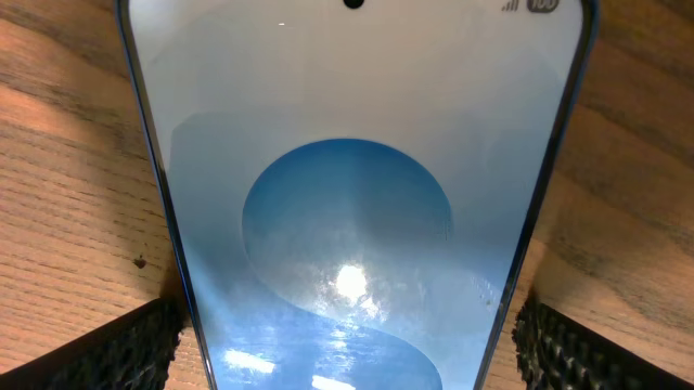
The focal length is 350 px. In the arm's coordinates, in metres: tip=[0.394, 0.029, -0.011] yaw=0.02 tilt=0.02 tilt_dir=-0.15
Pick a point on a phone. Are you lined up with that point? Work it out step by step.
Phone: pixel (355, 118)
Where the gripper would land: (346, 320)
Offset right in the image ≈ 0.001 m
Offset up in the image ≈ 0.057 m
Image right, in the arm's axes = (cos(yaw), sin(yaw)) = (cos(0.02), sin(0.02)) = (1.000, 0.020)
Image up, in the arm's axes = (-sin(yaw), cos(yaw)) = (-0.020, 1.000)
Move = offset right × image right + offset up × image up = 0.001 × (1.000, 0.020) + 0.057 × (-0.020, 1.000) = (0.000, 0.057) m
New position = tip + move = (0.394, 0.029) + (0.000, 0.057) = (0.394, 0.086) m
Length of the move = √(0.000² + 0.057²) = 0.057 m
Lined up (within 0.02 m)? 0.057 ≥ 0.02, so no
